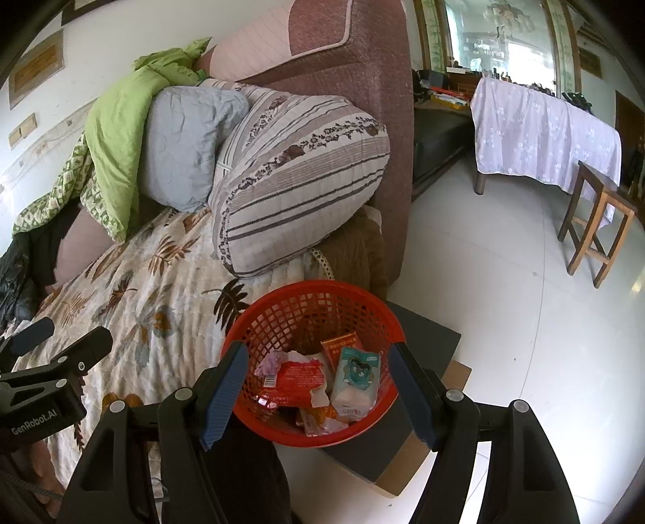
**Need depth of the teal tissue pack at (x=357, y=377) from the camera.**
11.2 in

**Estimate the distance between the camera and the red basket at (x=312, y=362).**
11.9 in

**For the log: distance between the dark flat board at (x=423, y=343) and the red wrapper at (x=296, y=377)?**
10.3 in

**Let me check the distance from the small red box at (x=343, y=343) to pixel (x=315, y=299).**
2.8 in

**Guess how far the dark flat board at (x=423, y=343) is from the lens.**
16.8 in

**Which sits closer to the camera, the red wrapper at (x=296, y=377) or pixel (x=118, y=281), in this frame?**
The red wrapper at (x=296, y=377)

